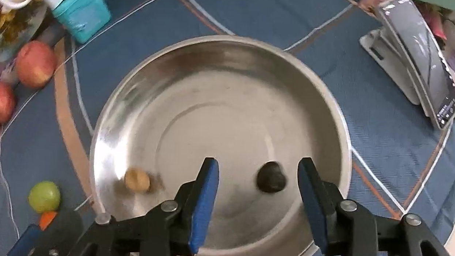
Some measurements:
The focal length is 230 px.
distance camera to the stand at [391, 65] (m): 0.243
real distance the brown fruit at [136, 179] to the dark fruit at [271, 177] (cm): 12.0
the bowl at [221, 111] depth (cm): 22.4
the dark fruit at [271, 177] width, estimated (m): 0.027
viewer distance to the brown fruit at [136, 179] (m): 0.173
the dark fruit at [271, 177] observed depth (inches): 7.0
